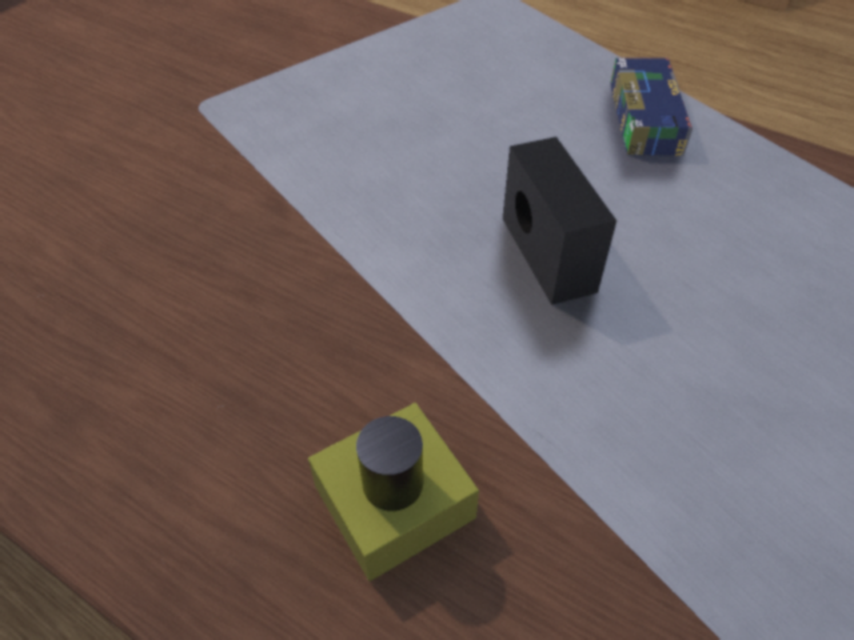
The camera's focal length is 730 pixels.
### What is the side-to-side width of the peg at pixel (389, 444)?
3.0 centimeters

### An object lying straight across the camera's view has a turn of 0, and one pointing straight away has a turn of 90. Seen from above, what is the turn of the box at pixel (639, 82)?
88 deg

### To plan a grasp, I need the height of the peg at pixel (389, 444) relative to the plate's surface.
3.7 centimeters

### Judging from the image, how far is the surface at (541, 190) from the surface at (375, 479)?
21.6 centimeters

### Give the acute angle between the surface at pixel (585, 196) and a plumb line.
90 deg

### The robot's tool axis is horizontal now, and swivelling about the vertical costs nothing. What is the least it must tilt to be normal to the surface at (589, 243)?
0 deg

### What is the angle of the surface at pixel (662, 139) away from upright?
0 deg

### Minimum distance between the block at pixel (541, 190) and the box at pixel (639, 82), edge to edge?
9.5 centimeters

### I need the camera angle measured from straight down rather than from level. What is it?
40 deg

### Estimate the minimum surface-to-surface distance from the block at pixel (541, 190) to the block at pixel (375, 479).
12.9 centimeters

